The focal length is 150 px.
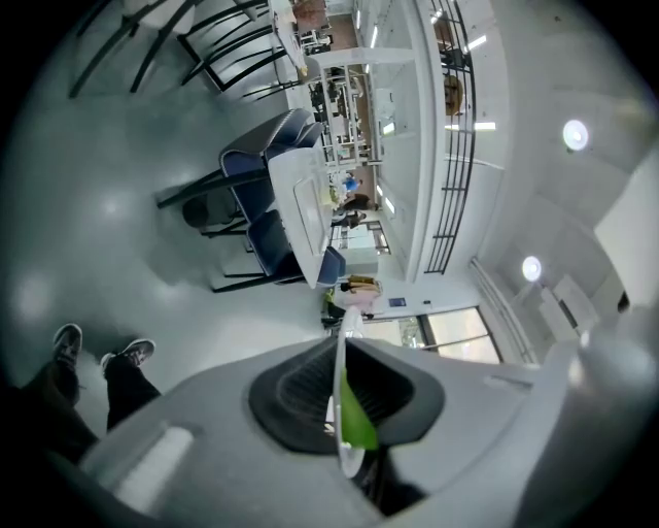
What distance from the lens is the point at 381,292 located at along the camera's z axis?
14.471 feet

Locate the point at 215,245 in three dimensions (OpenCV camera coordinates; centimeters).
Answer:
(-93.0, -13.1, 102.9)

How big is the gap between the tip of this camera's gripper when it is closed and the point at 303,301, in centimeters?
291.8

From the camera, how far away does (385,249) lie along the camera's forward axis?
584.2cm

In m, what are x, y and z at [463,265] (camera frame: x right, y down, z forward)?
(4.590, 0.098, 4.655)

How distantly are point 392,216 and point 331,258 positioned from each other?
5075 millimetres

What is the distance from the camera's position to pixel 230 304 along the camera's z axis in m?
1.142

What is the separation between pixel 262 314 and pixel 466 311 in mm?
5623

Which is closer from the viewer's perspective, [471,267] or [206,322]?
[206,322]

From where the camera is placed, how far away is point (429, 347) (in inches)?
136.59

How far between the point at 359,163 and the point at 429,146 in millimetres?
1507

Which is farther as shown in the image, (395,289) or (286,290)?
(395,289)

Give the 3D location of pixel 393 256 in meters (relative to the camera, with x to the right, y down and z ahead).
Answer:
(2.198, -0.248, 5.668)

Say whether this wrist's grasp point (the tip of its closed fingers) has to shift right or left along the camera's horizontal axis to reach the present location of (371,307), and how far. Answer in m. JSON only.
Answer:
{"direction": "right", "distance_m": 1.038}

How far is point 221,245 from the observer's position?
1089 millimetres

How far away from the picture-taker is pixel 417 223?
365.6cm

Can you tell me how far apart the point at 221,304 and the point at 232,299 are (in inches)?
4.93

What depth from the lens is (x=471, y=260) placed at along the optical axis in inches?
177.00

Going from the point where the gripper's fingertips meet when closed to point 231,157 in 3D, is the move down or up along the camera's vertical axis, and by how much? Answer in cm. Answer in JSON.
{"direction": "up", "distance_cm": 59.6}

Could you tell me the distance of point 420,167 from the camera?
2779mm

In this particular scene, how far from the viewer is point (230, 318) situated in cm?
112.6

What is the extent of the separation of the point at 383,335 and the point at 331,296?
1.856 m

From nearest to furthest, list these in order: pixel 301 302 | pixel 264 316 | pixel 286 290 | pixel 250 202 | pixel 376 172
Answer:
pixel 250 202 → pixel 264 316 → pixel 286 290 → pixel 301 302 → pixel 376 172

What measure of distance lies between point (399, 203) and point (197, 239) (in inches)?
210.11

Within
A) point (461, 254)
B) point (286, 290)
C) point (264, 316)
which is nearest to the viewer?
point (264, 316)

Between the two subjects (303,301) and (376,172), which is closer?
(303,301)

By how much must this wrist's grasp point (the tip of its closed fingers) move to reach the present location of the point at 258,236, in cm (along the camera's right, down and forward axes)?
(-48.4, -21.6, 79.1)
